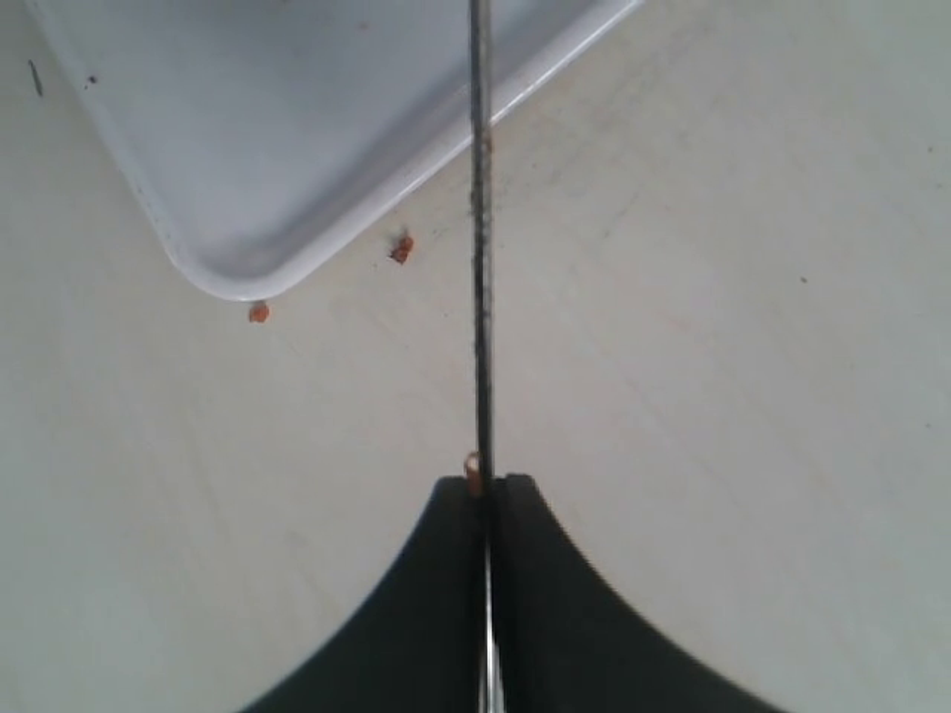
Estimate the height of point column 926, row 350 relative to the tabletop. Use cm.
0.0 centimeters.

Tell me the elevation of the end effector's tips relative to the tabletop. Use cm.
8.2 centimeters.

